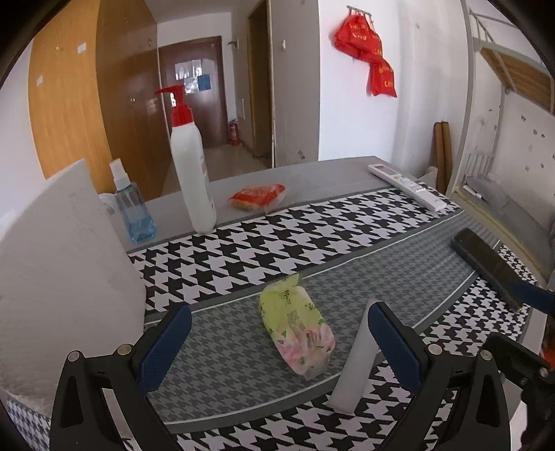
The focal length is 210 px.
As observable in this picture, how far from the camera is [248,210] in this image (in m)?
0.32

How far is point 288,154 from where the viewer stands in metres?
1.73

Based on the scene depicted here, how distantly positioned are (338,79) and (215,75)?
2.68m

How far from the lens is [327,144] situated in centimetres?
124.9

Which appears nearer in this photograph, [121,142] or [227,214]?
[227,214]

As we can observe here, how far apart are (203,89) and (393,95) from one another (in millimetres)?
2928

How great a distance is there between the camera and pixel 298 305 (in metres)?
0.16

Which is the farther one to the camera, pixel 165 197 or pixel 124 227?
pixel 165 197

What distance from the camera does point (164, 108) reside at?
8.440ft

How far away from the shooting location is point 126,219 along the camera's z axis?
24.6 centimetres

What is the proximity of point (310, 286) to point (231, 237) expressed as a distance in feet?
0.41

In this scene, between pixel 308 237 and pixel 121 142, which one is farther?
pixel 121 142

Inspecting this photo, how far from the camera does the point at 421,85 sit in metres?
1.11

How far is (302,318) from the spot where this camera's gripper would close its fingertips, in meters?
0.04

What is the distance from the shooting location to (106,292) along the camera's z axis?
12.2 cm

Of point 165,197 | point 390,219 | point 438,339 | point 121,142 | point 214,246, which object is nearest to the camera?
point 438,339

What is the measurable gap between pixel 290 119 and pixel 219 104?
87.27 inches

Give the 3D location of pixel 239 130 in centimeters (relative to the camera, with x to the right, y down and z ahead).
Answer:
(-64.5, -181.4, 314.6)

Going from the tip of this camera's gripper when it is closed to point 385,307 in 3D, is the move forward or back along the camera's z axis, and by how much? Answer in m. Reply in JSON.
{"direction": "back", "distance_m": 0.036}

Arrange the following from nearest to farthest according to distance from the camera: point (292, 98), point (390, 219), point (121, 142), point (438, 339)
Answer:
point (438, 339) < point (390, 219) < point (121, 142) < point (292, 98)

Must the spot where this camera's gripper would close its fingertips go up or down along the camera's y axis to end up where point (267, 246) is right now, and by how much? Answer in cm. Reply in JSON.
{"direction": "up", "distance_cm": 2.8}

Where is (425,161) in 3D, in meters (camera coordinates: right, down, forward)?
(1.456, -0.790, 1.656)

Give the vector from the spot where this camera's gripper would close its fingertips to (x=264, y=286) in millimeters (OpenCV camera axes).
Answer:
(-14, 11, 81)

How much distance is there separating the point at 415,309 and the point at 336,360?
3.88 inches

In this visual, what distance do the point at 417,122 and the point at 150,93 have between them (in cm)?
286.8

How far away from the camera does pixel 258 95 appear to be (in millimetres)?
2111

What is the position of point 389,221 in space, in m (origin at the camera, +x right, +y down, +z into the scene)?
(0.166, -0.030, 0.290)
